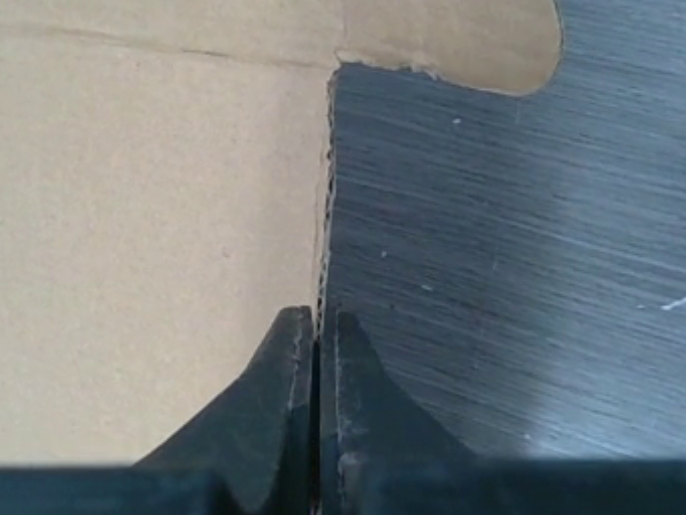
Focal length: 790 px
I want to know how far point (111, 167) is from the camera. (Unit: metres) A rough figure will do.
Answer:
0.19
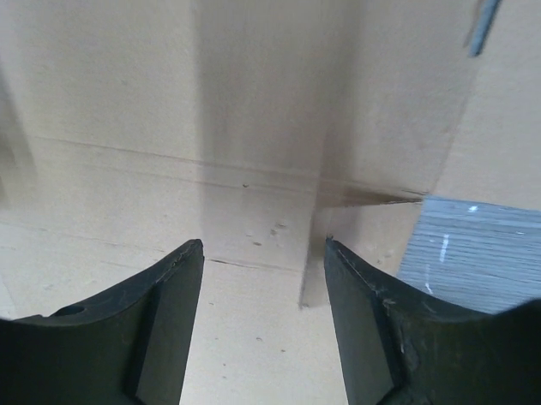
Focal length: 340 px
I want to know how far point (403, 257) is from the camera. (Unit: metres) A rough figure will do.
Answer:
0.17
